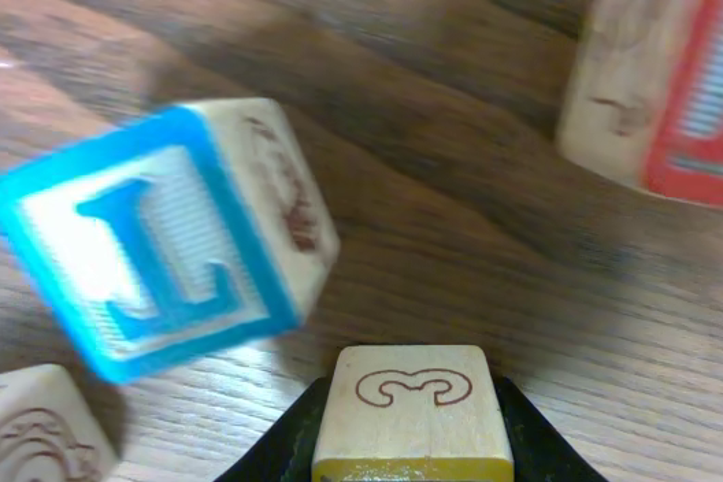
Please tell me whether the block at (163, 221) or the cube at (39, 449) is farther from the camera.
The cube
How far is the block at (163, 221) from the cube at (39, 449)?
About 6.9 cm
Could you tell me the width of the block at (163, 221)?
About 2.9 cm
